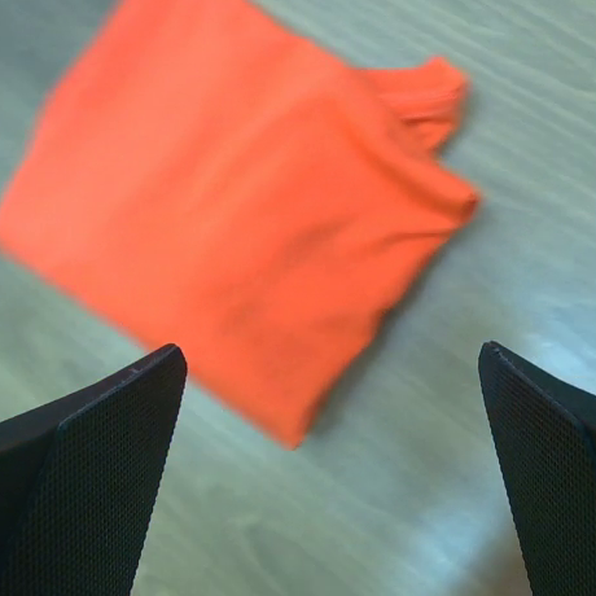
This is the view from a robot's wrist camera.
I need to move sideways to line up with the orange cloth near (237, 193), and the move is 54 mm to the left.
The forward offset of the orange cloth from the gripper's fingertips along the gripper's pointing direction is 138 mm.
